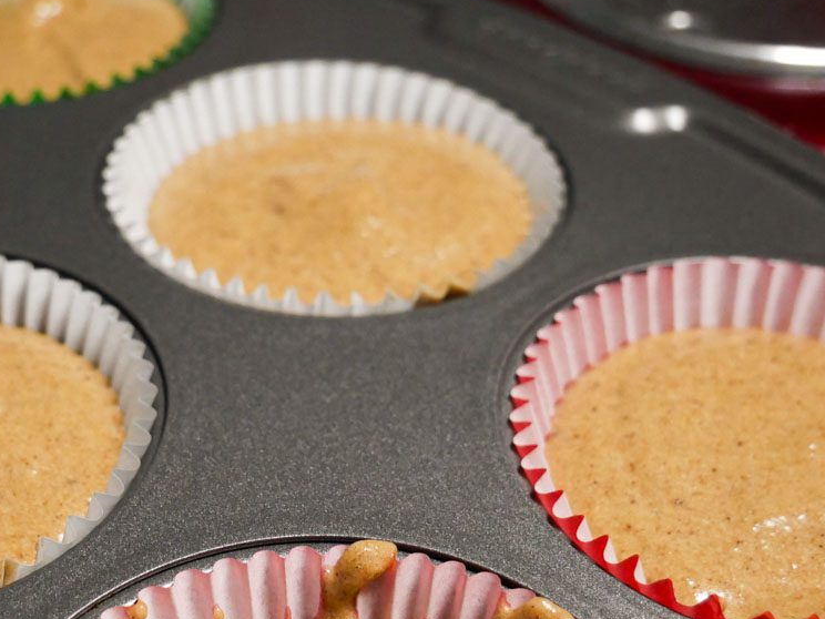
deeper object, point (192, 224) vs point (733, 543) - point (192, 224)
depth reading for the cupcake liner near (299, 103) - 279 millimeters
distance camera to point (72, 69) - 285 millimeters
